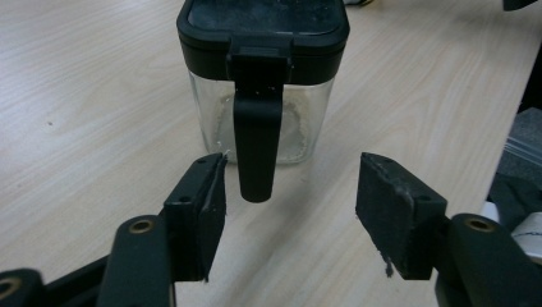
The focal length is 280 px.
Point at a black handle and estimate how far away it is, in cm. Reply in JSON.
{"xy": [257, 147], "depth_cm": 9.6}
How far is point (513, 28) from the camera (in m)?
0.310
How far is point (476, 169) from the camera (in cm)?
18.4
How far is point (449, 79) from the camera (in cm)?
24.4
